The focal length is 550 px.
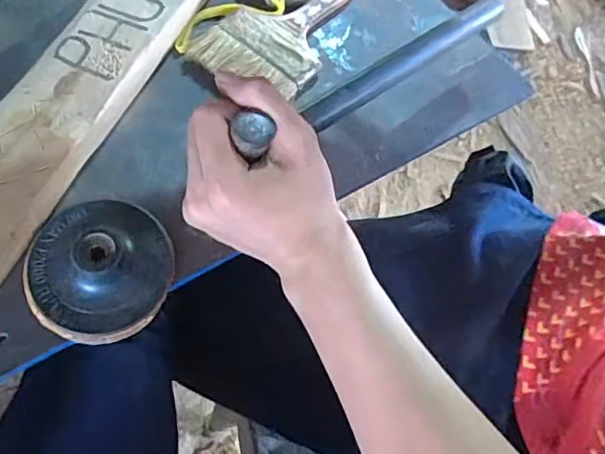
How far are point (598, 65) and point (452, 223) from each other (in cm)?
143.5

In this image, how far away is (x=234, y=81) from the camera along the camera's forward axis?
0.977 ft

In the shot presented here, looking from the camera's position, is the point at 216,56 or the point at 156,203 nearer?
the point at 156,203

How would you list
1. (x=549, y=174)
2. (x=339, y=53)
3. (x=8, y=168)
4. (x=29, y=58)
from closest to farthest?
(x=8, y=168) < (x=29, y=58) < (x=339, y=53) < (x=549, y=174)

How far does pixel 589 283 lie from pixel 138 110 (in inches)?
12.67

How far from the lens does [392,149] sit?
43.1 cm

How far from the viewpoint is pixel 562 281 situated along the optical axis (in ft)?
1.304

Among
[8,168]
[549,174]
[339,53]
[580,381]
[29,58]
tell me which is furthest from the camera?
[549,174]

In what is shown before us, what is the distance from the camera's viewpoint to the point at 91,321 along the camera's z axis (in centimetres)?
31.8

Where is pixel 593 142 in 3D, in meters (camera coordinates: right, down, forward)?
(0.718, -0.227, 1.529)

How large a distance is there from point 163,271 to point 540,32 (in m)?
1.611

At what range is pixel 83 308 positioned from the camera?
1.050 feet

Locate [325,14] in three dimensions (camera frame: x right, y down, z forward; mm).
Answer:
(20, -186, 469)

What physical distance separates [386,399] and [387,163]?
0.183m

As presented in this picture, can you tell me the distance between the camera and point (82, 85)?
13.99 inches

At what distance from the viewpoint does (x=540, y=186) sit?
139.9 cm

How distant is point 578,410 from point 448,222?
156mm

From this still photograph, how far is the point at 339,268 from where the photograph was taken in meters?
0.327

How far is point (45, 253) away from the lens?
32.7cm

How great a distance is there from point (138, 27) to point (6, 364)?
24.7 centimetres

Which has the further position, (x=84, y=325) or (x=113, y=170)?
(x=113, y=170)

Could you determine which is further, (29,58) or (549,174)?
(549,174)

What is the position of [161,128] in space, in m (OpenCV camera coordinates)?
(-0.106, -0.074, 0.395)
